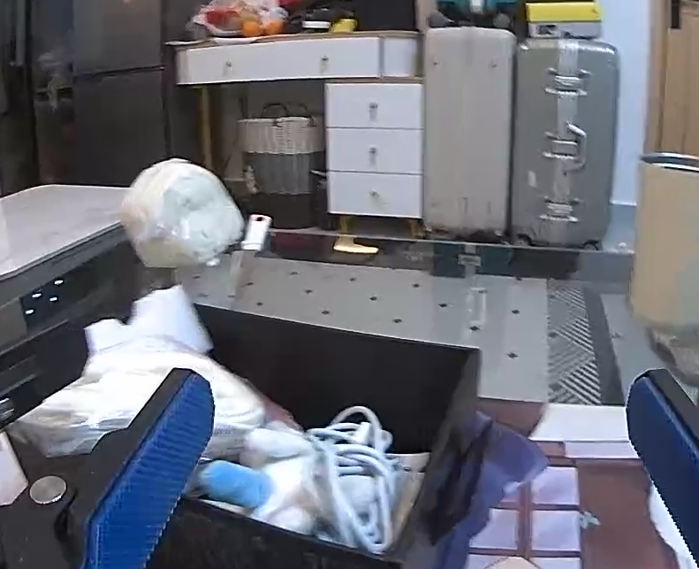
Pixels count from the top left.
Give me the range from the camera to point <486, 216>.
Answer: The depth is 179.6 cm.
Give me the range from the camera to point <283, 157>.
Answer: The depth is 201.2 cm.
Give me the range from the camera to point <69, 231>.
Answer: The depth is 98.5 cm.
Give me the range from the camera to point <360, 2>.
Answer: The depth is 171.1 cm.
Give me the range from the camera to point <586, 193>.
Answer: The depth is 162.8 cm.
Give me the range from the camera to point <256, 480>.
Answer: The depth is 17.0 cm.
